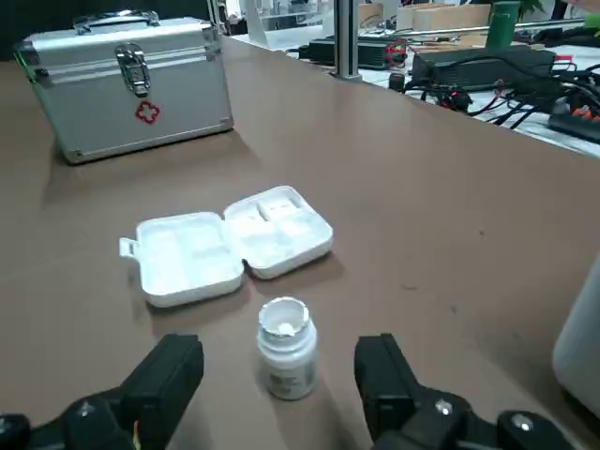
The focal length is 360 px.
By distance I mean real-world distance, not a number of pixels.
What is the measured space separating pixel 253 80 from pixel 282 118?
31.2cm

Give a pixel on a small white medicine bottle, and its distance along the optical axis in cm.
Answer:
[284,349], 18.6 cm

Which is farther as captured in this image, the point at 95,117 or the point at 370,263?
the point at 95,117

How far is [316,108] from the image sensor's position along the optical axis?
2.171 ft

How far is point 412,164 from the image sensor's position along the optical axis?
0.45 metres

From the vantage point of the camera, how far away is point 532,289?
266mm

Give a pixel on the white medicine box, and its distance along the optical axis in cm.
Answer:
(234,247), 31.0 cm

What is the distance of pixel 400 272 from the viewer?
0.29 meters

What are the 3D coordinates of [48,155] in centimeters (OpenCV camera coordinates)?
(-40.0, -11.6, 56.5)

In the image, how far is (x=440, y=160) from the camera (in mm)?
451

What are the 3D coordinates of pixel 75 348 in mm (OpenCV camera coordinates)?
(-158, 83, 249)

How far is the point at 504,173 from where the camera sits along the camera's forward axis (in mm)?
412

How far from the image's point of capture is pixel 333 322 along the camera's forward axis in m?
0.25

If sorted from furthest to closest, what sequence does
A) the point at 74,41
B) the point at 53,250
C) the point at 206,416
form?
the point at 74,41 → the point at 53,250 → the point at 206,416

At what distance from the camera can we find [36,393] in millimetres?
223

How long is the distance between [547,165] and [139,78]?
1.733ft

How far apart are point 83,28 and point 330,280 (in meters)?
0.48

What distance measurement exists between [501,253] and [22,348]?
37.1cm

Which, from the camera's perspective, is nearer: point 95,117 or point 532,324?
point 532,324
